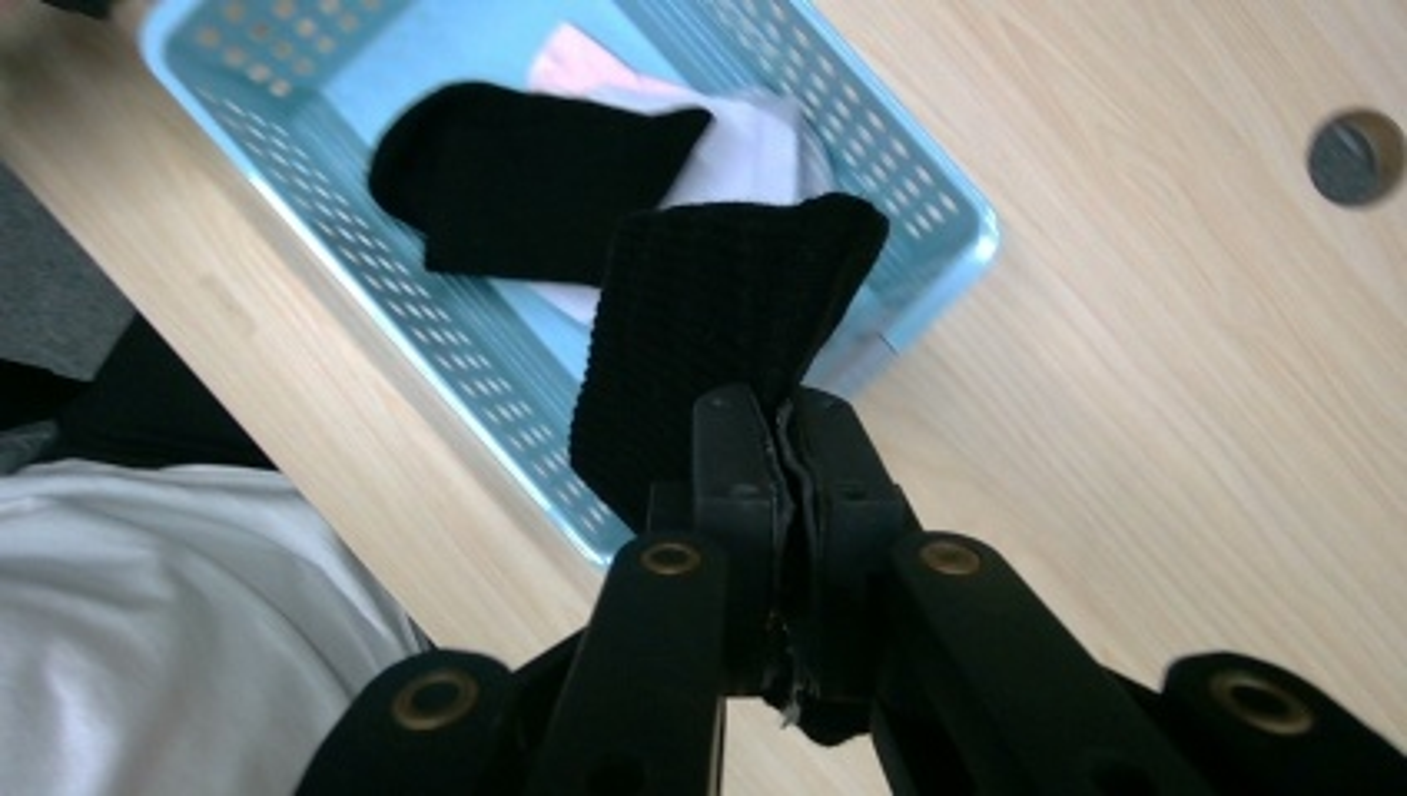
How far is the blue basket from me, looking through this camera? [millimetres] No need to be exact. Answer: 347 mm
How far is the black cloth at column 509, row 170 from me, looking through this camera? [millimetres] No need to be exact. Answer: 326 mm
Tell me how wide the black cloth at column 509, row 170 is. [millimetres] No need to be exact. Answer: 84 mm
